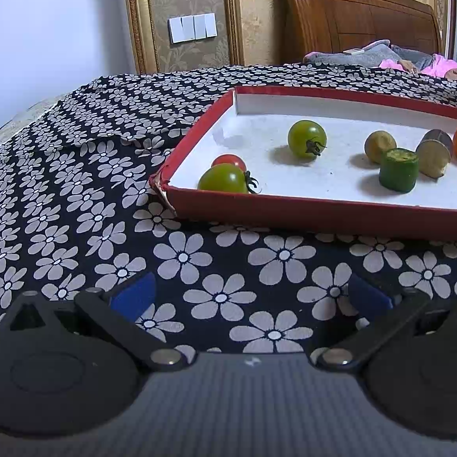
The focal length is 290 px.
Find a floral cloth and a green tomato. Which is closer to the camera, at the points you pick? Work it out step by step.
Floral cloth: at (61, 212), depth ~ 21.6 cm
Green tomato: at (306, 136), depth ~ 23.9 cm
Depths: 21.6 < 23.9
Answer: floral cloth
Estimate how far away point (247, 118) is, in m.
0.32
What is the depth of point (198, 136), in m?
0.25
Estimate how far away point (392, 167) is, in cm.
20.3
